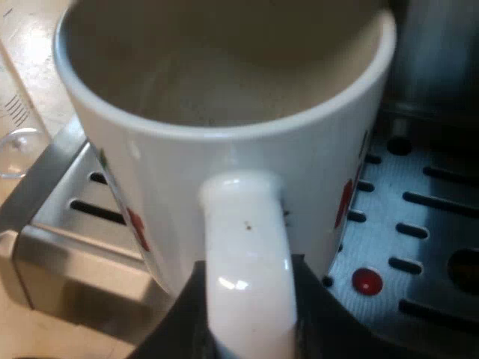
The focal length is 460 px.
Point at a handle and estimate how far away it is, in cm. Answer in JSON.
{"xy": [247, 254], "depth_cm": 8.5}
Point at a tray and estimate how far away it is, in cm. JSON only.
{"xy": [419, 224], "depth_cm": 18.7}
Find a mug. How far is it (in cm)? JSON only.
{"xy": [224, 90], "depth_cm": 16.8}
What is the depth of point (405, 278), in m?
0.17
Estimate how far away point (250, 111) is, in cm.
17.2
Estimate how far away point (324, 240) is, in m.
0.14
